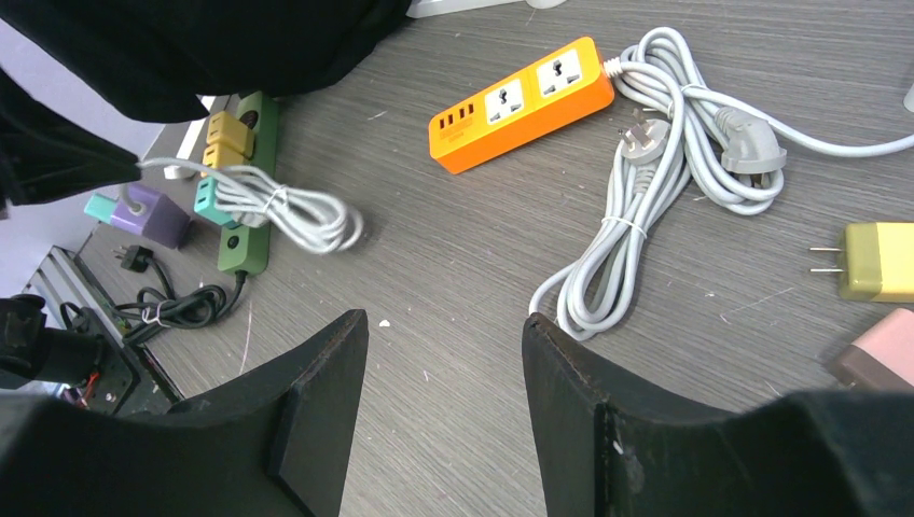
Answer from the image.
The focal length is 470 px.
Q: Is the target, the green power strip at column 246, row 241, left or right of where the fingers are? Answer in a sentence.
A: To line up with the green power strip at column 246, row 241, the gripper must shift left.
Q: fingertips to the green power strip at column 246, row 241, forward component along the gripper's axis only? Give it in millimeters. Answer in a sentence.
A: In the gripper's forward direction, the gap from the tips to the green power strip at column 246, row 241 measures 256 mm.
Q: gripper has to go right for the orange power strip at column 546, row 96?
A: yes
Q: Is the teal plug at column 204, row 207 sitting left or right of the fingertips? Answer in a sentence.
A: For alignment with the teal plug at column 204, row 207, the direction of travel is left.
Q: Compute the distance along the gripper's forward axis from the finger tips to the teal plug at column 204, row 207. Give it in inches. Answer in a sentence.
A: The approach-axis offset between the TCP and the teal plug at column 204, row 207 is 10.5 in.
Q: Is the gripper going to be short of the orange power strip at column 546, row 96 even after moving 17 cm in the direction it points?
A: yes
